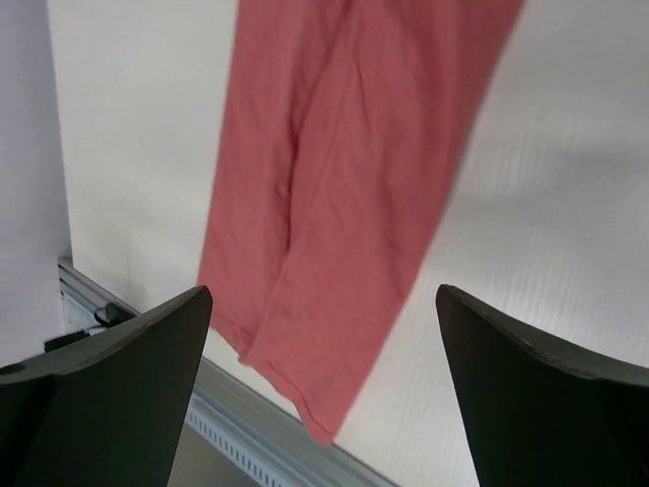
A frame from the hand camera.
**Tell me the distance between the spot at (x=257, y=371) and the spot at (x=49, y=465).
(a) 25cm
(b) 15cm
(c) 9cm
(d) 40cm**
d

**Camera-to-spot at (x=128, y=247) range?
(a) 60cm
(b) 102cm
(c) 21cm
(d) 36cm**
a

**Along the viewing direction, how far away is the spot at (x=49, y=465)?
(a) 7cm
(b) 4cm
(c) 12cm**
a

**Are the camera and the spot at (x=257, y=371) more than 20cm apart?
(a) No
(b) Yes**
b

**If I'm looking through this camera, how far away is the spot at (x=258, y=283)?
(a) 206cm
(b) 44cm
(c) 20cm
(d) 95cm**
b

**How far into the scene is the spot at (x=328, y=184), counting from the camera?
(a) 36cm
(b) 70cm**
a

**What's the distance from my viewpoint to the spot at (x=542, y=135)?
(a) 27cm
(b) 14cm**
a

